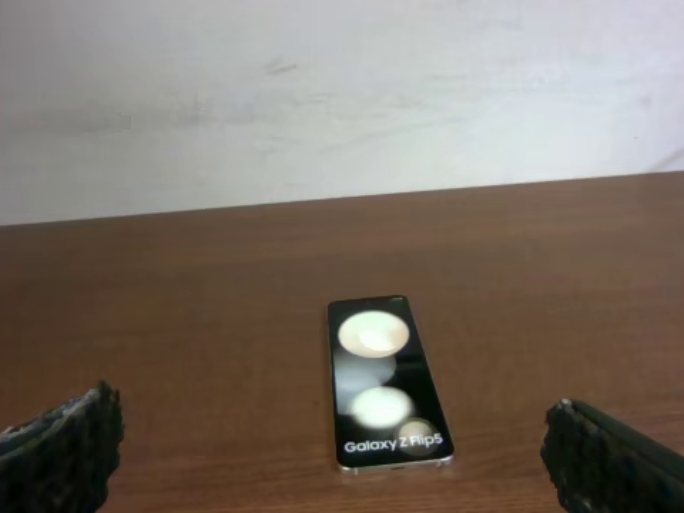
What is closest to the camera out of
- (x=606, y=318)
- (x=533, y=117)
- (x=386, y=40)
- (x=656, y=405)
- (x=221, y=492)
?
(x=221, y=492)

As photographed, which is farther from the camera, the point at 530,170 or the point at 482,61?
the point at 530,170

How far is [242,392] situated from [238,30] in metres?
0.405

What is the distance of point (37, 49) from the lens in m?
0.527

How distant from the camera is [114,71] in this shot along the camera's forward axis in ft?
1.776

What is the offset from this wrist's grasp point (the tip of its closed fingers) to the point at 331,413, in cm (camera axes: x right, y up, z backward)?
(-0.6, -7.3, -21.8)

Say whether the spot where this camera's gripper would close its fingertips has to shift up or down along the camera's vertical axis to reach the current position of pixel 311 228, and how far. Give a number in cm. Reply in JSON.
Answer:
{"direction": "up", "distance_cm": 6.7}

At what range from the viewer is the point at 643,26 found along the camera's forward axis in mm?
537

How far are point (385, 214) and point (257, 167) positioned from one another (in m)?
0.179

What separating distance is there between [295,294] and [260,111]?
257 millimetres

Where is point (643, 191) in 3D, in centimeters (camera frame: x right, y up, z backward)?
(38.2, 8.2, -58.1)

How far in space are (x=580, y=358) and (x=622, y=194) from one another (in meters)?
0.333

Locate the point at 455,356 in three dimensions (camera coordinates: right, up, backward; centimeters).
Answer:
(8.6, -7.6, -35.1)

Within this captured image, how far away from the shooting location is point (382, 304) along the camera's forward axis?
1.327 feet

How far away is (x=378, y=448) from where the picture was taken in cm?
28.0

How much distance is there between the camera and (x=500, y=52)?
0.545 meters

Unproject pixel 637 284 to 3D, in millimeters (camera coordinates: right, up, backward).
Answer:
(267, -25, -414)

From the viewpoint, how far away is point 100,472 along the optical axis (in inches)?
3.47

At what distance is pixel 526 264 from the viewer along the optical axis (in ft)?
1.500

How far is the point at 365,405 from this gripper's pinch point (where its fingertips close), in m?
0.224

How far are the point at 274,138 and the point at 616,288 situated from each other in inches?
16.36

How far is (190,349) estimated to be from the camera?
15.00 inches

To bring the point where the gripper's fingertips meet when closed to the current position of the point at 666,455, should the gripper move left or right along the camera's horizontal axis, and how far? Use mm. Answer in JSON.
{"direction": "right", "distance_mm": 49}

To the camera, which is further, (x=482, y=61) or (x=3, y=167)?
(x=3, y=167)

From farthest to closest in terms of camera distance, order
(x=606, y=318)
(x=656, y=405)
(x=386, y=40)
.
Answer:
1. (x=386, y=40)
2. (x=606, y=318)
3. (x=656, y=405)

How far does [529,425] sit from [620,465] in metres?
0.241

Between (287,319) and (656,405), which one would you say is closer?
(656,405)
